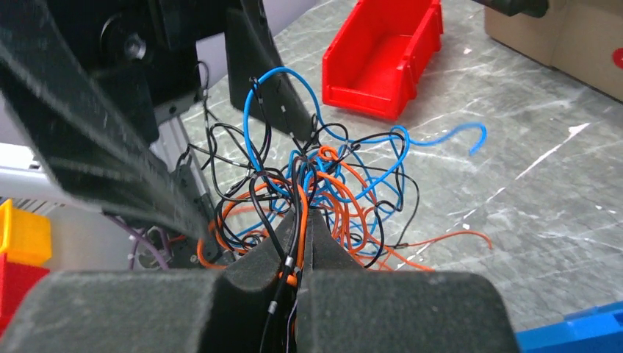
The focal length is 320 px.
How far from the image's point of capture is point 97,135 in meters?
0.124

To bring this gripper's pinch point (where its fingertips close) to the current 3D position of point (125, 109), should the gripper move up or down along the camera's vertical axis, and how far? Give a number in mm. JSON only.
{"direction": "up", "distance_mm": 54}

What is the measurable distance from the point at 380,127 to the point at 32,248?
648 millimetres

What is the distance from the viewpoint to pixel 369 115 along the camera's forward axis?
434 millimetres

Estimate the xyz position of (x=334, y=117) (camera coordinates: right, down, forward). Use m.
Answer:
(0.027, -0.088, 0.488)

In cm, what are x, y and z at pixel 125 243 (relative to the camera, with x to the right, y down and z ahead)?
(-32.5, 11.5, 53.6)

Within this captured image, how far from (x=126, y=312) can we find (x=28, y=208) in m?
0.864

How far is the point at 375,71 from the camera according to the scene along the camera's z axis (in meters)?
0.496

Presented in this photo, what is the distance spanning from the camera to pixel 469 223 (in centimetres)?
34.8

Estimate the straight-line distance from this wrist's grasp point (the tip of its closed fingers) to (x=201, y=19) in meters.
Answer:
0.130

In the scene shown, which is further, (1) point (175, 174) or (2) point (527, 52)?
(1) point (175, 174)

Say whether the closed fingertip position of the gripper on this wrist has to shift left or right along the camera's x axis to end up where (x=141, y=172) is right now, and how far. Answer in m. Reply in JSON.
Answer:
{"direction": "left", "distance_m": 0.068}

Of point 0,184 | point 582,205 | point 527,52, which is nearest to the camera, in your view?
point 582,205

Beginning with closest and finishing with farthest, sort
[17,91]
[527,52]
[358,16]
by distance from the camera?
[17,91], [527,52], [358,16]

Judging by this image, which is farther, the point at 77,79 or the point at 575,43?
the point at 575,43

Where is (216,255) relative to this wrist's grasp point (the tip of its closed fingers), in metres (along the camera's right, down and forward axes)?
(-0.136, 0.094, 0.297)

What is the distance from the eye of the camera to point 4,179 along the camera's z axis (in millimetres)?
336

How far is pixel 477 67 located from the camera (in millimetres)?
431

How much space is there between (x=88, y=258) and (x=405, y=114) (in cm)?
58.5

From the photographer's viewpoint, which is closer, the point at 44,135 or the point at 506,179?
the point at 44,135

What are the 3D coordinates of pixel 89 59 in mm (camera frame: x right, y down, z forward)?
(-109, -55, 151)

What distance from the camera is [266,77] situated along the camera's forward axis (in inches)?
7.69

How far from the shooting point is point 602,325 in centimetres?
18.9

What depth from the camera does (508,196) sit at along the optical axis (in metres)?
0.345

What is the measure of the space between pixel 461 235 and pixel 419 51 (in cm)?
23.7

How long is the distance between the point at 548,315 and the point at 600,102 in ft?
0.792

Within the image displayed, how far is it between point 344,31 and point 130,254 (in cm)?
47.6
